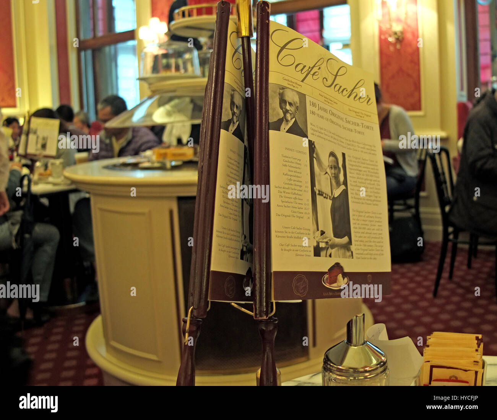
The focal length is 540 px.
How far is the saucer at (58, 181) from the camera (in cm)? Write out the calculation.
Edge pixels: (46, 181), (70, 181)
Real span ≈ 16.6 cm
Span in the image = 70 − 46 = 24 px
Distance from the camera = focal length × real span / span in the image = 540 × 16.6 / 24 = 373.5 cm
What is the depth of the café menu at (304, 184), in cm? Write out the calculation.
Edge pixels: (281, 24), (281, 302)
Real span ≈ 34.1 cm
Span in the image = 302 − 24 = 278 px
Distance from the camera = focal length × real span / span in the image = 540 × 34.1 / 278 = 66.2 cm
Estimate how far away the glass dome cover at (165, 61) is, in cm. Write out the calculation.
Edge pixels: (140, 64), (198, 56)
Real span ≈ 27.2 cm
Span in the image = √((198 − 140)² + (64 − 56)²) = 59 px
Distance from the camera = focal length × real span / span in the image = 540 × 27.2 / 59 = 248.9 cm
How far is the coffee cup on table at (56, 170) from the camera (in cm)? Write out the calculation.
Edge pixels: (56, 158), (56, 179)
Real span ≈ 14.2 cm
Span in the image = 179 − 158 = 21 px
Distance from the camera = focal length × real span / span in the image = 540 × 14.2 / 21 = 365.1 cm
